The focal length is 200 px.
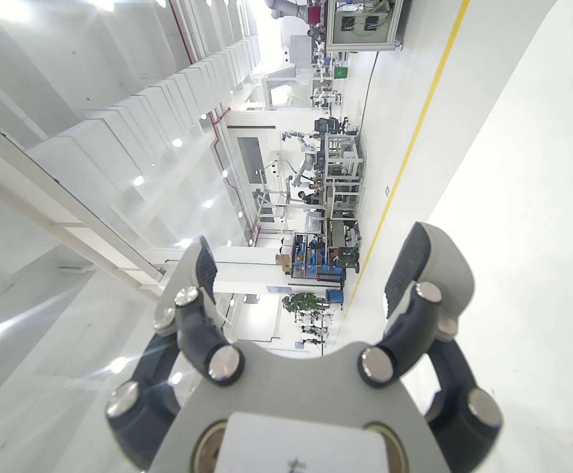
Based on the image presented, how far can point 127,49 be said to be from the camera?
3199mm

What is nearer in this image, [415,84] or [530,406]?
[530,406]

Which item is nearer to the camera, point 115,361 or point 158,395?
point 158,395

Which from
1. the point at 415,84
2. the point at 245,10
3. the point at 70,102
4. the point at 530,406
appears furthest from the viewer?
the point at 245,10

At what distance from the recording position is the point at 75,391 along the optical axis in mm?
3201

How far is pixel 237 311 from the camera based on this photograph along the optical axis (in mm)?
6729

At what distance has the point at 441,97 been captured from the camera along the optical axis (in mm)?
1290

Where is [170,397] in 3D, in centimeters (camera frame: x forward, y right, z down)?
(7.8, -3.9, 5.5)

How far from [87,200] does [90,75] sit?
1.89 meters

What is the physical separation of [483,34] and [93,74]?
4428mm

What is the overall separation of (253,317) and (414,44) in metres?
6.91

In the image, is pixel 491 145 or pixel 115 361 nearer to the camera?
pixel 491 145

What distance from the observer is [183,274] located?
10.0cm

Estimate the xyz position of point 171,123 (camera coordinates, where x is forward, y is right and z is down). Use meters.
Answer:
(3.400, -1.888, -1.899)

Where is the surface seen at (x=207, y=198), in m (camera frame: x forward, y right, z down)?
(5.219, -1.957, -0.994)

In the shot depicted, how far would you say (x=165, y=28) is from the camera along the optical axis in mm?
3656

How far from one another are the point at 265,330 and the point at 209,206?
401.5 cm

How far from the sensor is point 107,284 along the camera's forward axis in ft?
11.24

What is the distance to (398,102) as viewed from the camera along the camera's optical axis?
6.455 feet

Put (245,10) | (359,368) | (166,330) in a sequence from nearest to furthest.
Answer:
(359,368) < (166,330) < (245,10)

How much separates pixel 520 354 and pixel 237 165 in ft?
21.36

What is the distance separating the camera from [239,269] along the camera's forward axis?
5.07 m

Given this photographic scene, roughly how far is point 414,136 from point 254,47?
5.96 metres
